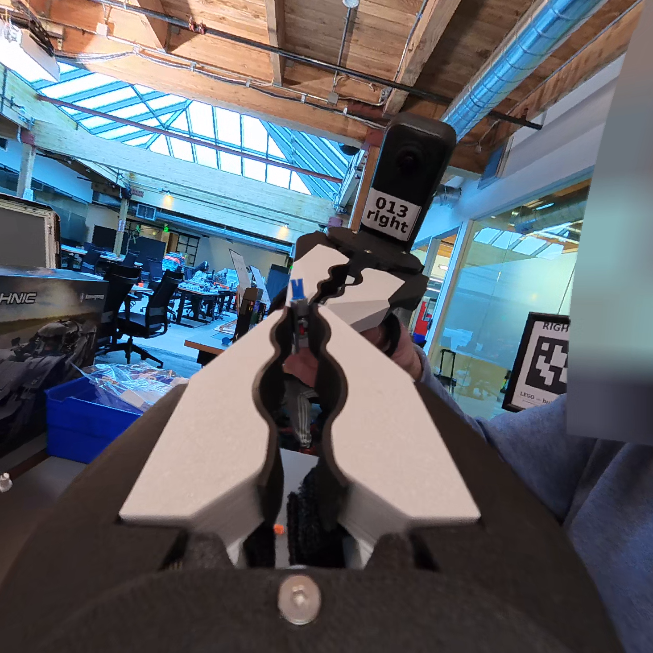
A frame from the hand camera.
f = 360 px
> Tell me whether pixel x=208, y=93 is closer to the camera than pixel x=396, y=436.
Nope.
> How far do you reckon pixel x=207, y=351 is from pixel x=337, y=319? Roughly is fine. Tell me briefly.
Around 1.8m, point to point.
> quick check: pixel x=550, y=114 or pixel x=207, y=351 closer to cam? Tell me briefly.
pixel x=207, y=351
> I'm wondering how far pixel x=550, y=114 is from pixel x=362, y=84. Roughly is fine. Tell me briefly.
1.9m
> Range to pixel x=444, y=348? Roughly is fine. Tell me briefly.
Roughly 4.5m from the viewpoint.
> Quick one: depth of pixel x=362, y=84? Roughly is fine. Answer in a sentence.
Its depth is about 4.1m.
